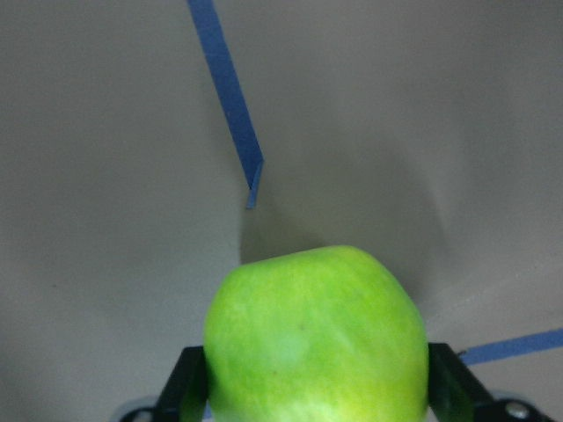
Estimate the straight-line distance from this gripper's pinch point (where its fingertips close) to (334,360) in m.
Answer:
0.034

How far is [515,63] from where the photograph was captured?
0.156 metres

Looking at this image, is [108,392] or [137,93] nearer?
[137,93]

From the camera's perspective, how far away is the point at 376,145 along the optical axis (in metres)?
0.169

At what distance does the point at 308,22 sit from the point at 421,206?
8.8cm

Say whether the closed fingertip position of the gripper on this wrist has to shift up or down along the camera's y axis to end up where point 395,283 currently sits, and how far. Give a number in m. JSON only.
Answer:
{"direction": "up", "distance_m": 0.028}

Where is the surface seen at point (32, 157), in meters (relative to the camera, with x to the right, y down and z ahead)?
(-0.113, -0.024, 0.184)

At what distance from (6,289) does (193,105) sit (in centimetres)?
13.7

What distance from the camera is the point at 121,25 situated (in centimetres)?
16.4

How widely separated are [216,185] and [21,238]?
3.99 inches

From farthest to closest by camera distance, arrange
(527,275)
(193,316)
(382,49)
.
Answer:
(193,316) > (527,275) > (382,49)

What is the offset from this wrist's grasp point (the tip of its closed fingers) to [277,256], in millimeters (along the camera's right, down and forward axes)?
(-14, -37, 27)

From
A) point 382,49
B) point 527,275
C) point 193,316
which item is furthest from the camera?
point 193,316

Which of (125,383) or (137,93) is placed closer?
(137,93)

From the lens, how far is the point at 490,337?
0.622 ft

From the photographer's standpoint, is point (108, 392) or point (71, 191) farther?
point (108, 392)

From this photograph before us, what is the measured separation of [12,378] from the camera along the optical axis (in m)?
0.222

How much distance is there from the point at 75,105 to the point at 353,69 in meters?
0.118

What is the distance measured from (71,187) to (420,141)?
0.155m

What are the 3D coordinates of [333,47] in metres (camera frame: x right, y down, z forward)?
(0.020, -0.064, 0.160)

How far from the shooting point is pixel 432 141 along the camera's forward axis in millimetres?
167

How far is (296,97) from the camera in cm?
16.6

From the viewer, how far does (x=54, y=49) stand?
0.169 m

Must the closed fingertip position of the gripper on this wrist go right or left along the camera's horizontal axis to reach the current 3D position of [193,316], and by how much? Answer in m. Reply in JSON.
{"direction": "left", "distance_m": 0.056}

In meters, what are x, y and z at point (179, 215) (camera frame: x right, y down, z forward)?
(-0.047, 0.002, 0.186)

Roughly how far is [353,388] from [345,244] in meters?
0.069

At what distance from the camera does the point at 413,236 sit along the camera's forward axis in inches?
7.04
